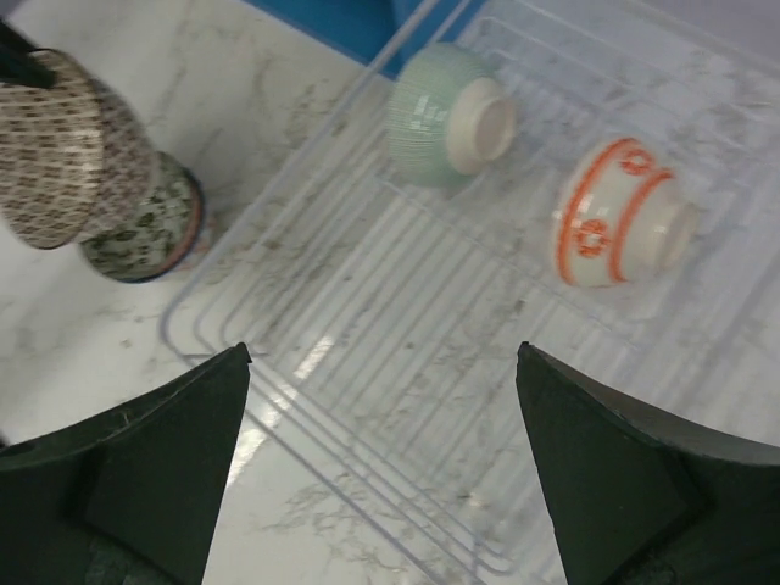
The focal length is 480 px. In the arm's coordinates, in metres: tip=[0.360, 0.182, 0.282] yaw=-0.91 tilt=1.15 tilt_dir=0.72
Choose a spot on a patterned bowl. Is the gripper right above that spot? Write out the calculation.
Patterned bowl: pixel (451, 115)
Where the gripper would land: (425, 405)
Offset right in the image: about 0.029 m
Offset up in the image: about 0.194 m
Image right, in the arm's axes = (cos(yaw), sin(yaw)) = (cos(-0.91), sin(-0.91)) = (0.614, -0.790)
Image up, in the arm's axes = (-sin(yaw), cos(yaw)) = (0.790, 0.614)
Move = offset right * image right + offset up * image up = 0.029 * (0.614, -0.790) + 0.194 * (0.790, 0.614) = (0.171, 0.096) m
New position = tip + move = (0.360, 0.182) + (0.171, 0.096) = (0.531, 0.278) m
Length of the move = sqrt(0.171^2 + 0.096^2) = 0.196 m
Lined up (within 0.02 m)? 0.196 >= 0.02, so no
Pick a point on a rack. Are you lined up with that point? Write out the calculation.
Rack: pixel (383, 299)
Where the gripper would land: (425, 405)
Offset right in the image: about -0.036 m
Offset up in the image: about 0.094 m
Image right, in the arm's axes = (cos(yaw), sin(yaw)) = (cos(-0.91), sin(-0.91)) = (0.614, -0.790)
Image up, in the arm's axes = (-sin(yaw), cos(yaw)) = (0.790, 0.614)
Move = offset right * image right + offset up * image up = -0.036 * (0.614, -0.790) + 0.094 * (0.790, 0.614) = (0.052, 0.086) m
New position = tip + move = (0.360, 0.182) + (0.052, 0.086) = (0.412, 0.268) m
Length of the move = sqrt(0.052^2 + 0.086^2) = 0.100 m
Lined up (within 0.02 m)? 0.100 >= 0.02, so no
